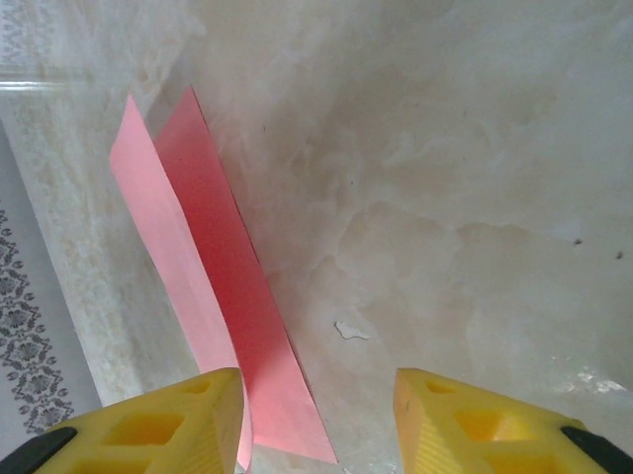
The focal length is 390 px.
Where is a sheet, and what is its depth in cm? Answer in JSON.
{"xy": [213, 285], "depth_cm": 22.8}
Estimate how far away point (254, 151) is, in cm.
16.7
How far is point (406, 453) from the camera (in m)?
0.084
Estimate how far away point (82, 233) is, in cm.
43.8
